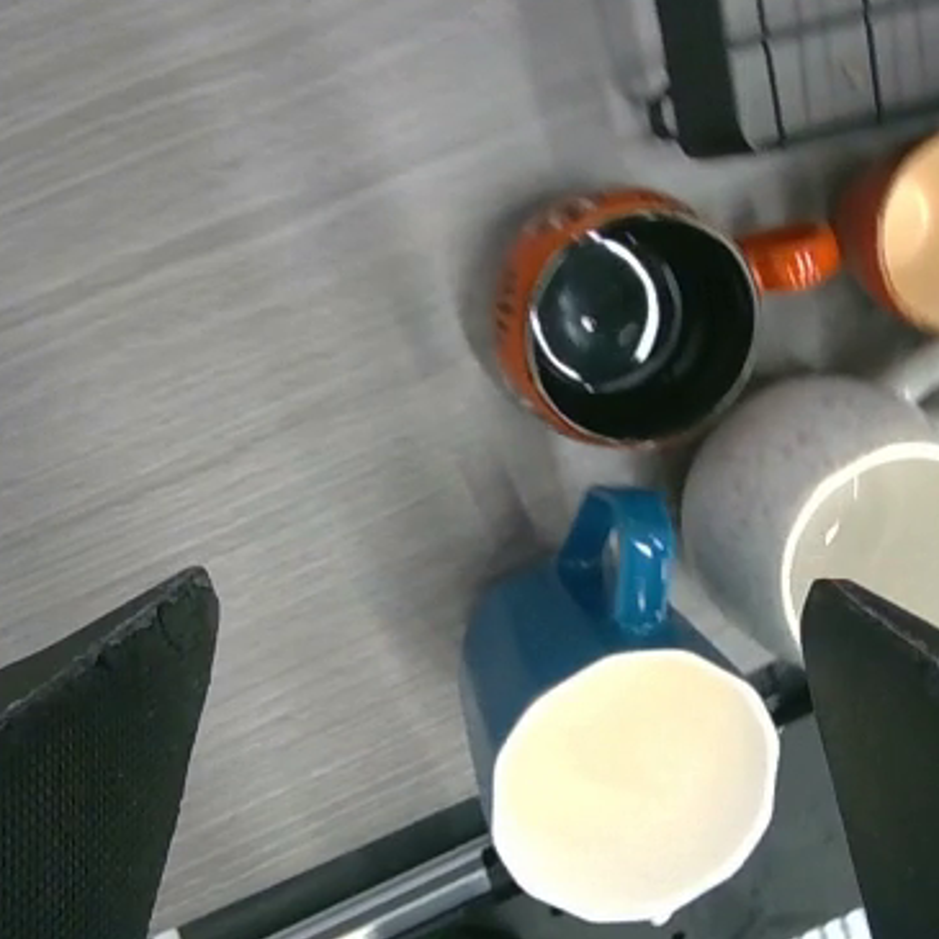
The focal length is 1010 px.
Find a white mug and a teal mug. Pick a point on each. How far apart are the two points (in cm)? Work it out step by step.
White mug: pixel (837, 479), depth ≈ 29.3 cm
Teal mug: pixel (621, 744), depth ≈ 28.2 cm
Offset across the image ≈ 9.7 cm
Depth offset = 29.3 - 28.2 = 1.1 cm
Straight-line distance = √(offset across the image² + depth offset²) = √(9.7² + 1.1²) = 9.8 cm
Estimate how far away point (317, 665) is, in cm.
36.5
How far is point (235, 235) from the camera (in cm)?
32.1
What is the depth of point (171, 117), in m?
0.308
